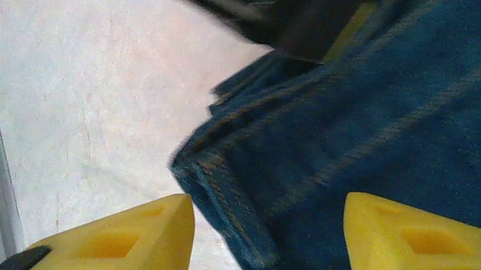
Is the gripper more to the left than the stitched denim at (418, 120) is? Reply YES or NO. YES.
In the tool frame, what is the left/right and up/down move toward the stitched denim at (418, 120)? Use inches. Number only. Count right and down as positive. [3.2, 0.8]
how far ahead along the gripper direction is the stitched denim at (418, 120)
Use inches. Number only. 3.2
